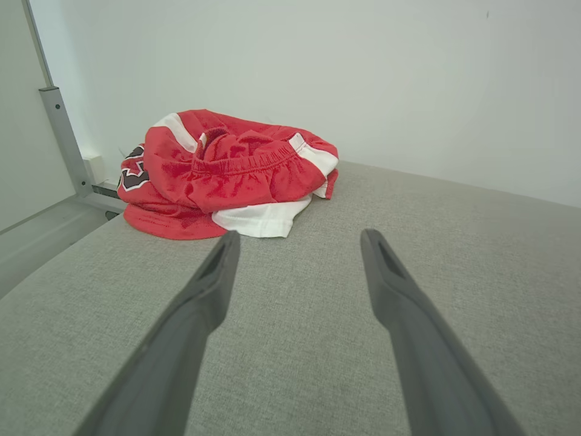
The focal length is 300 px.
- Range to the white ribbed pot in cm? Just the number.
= Not found
- distance from camera to the point at 67,205 in cm? Just the number.
= 92.1
- Is the point at 509,42 farther from the camera than the metal post, or is it the other way around?
= metal post
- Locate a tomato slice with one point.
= Tomato slice not found
- What's the as-the-crow-flies distance from the point at 134,100 to the garment at 224,173 in cm? Just the number.
= 66.2
